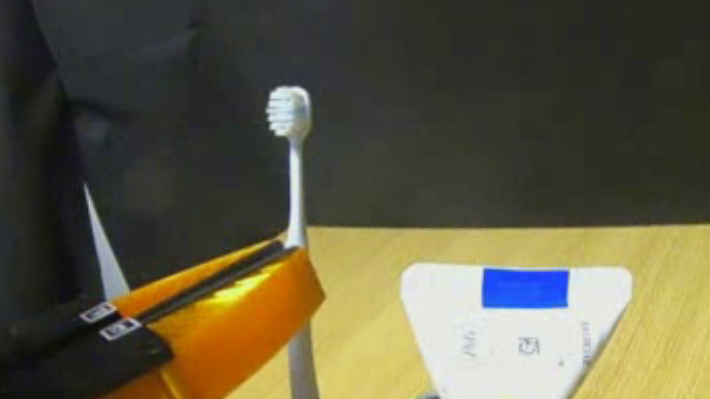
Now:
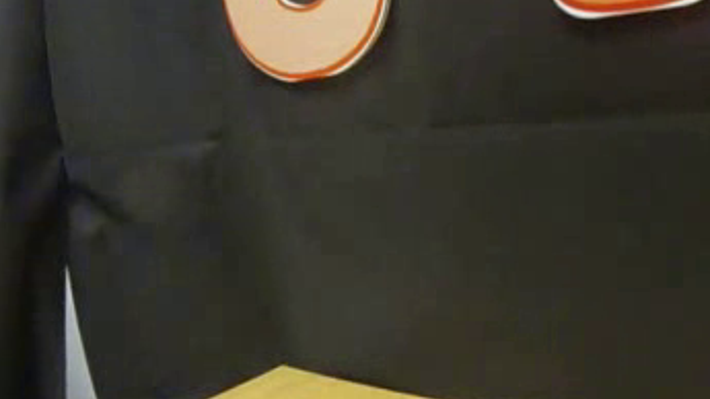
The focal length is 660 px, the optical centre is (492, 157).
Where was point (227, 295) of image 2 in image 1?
[232, 168]
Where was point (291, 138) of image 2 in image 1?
[259, 11]
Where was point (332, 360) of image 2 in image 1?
[335, 211]
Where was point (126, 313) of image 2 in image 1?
[145, 210]
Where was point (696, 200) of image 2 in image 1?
[612, 5]
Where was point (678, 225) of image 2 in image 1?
[601, 29]
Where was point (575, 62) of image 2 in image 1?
out of view
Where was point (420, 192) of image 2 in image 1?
[381, 37]
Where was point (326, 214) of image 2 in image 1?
[304, 74]
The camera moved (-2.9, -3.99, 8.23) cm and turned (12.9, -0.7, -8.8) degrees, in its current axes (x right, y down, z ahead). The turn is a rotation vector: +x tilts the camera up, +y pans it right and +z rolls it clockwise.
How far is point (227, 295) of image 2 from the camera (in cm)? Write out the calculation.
Same point in image 1: (232, 168)
Lens distortion: too large to triangulate
Estimated depth ≈ 75.2 cm
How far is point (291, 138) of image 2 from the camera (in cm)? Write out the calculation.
Same point in image 1: (259, 11)
Lens distortion: too large to triangulate
Estimated depth ≈ 65.3 cm
